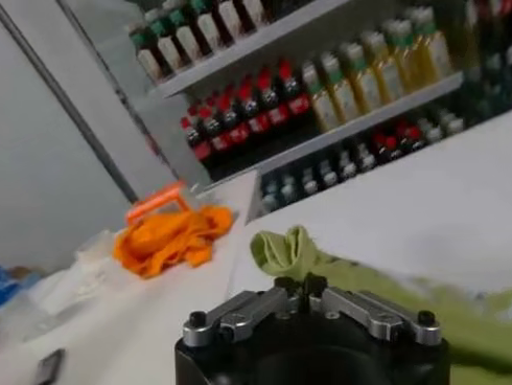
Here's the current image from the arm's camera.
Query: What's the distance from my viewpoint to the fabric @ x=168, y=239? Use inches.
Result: 27.6
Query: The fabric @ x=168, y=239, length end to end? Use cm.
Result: 24.2
